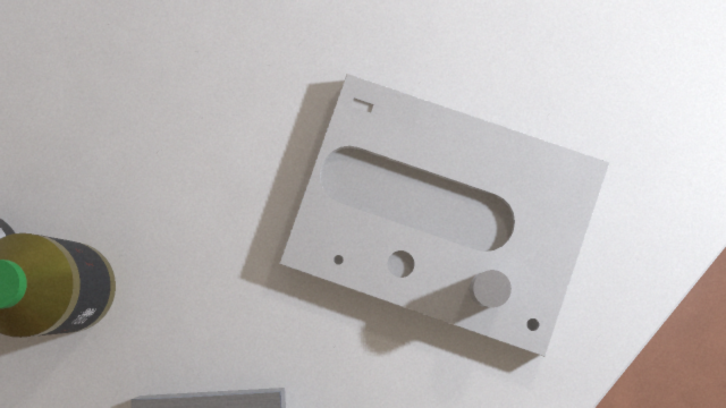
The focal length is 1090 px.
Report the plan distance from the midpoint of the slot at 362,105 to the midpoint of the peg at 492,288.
Around 16.1 cm.
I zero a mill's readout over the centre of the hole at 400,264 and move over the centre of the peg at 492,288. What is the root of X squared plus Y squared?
Around 6.4 cm.
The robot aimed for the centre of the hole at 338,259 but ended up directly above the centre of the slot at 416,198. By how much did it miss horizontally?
Around 7.2 cm.
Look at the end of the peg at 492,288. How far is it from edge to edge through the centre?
Around 2.5 cm.
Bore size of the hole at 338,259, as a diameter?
Around 0.7 cm.
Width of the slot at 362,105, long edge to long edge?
Around 0.7 cm.
